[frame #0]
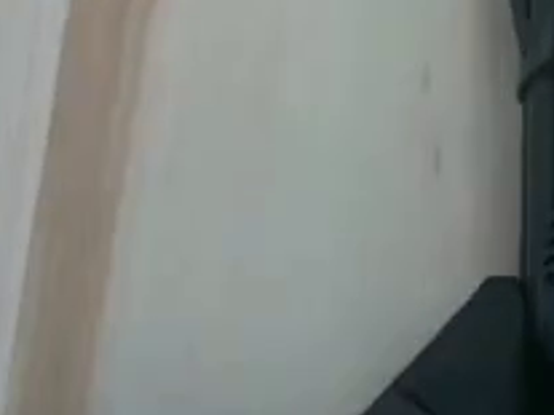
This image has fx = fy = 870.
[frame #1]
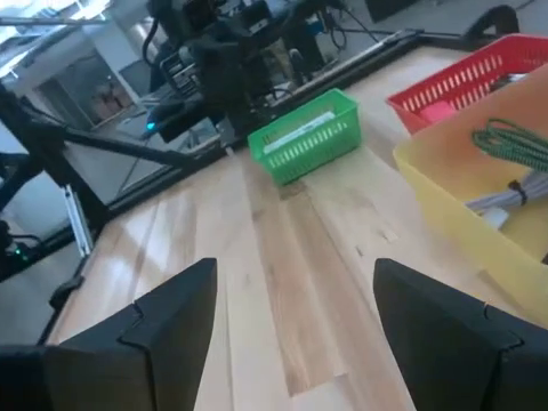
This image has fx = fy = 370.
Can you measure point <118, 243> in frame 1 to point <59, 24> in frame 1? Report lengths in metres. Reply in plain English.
Somewhere around 3.727 m.
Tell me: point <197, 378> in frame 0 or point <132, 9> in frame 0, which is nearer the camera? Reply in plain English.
Point <197, 378> in frame 0 sits closer.
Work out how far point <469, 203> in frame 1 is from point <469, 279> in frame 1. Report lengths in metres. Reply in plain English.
Close to 0.058 m.
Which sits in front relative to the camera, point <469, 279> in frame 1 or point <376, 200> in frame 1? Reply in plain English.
Point <469, 279> in frame 1 is closer.
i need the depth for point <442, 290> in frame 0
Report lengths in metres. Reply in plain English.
Roughly 0.117 m from the viewpoint.
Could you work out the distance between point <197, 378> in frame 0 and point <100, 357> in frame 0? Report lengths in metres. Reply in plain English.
About 0.013 m.
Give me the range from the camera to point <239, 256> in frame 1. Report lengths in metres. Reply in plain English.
0.428 m or so.
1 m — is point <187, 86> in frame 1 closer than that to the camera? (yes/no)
yes
